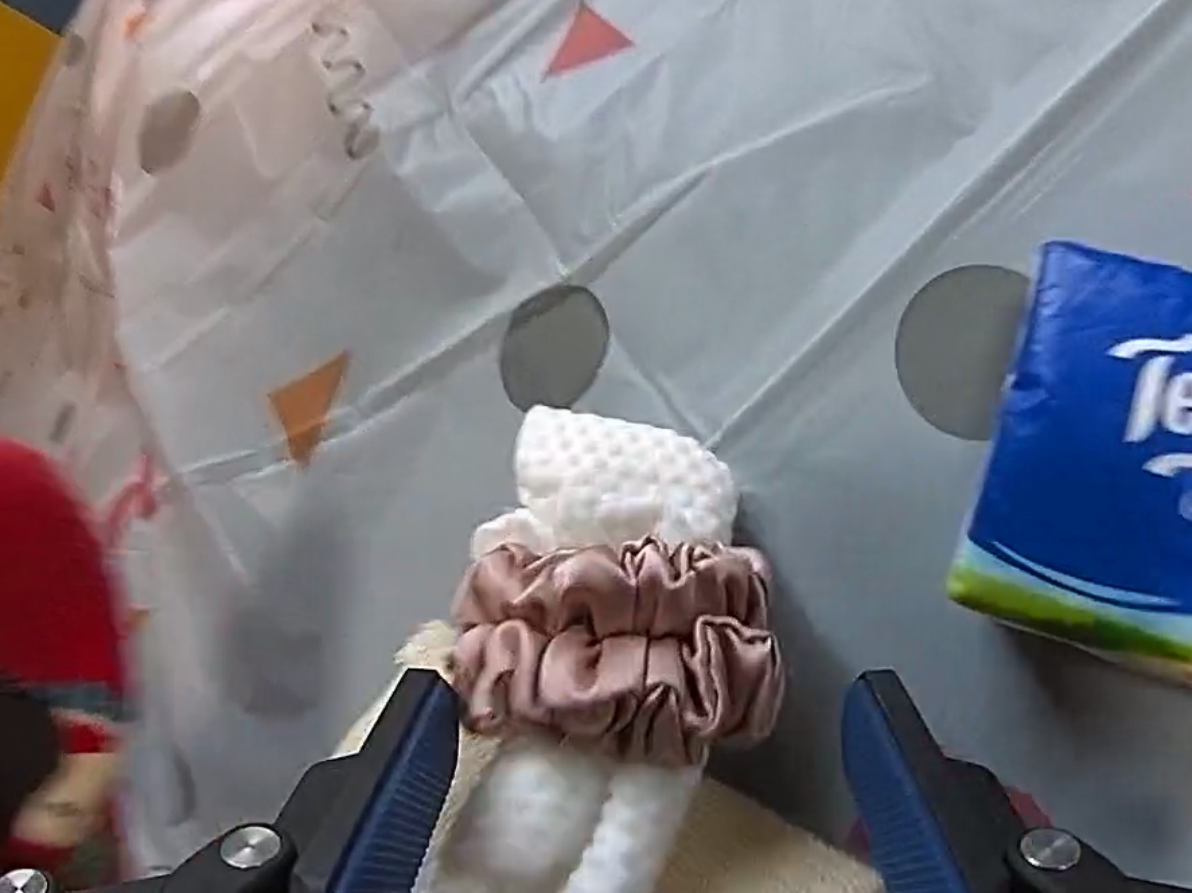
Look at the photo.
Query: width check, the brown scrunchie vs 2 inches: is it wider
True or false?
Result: False.
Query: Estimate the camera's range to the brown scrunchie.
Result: 4.4 inches.
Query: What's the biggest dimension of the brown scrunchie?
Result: 1.9 inches.
